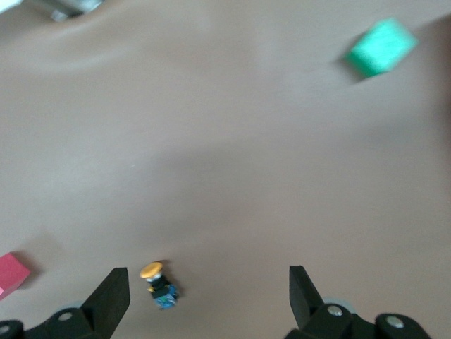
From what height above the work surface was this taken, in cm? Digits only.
43.8
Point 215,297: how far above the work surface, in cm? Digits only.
0.0
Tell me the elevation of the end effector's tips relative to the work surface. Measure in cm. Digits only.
29.2
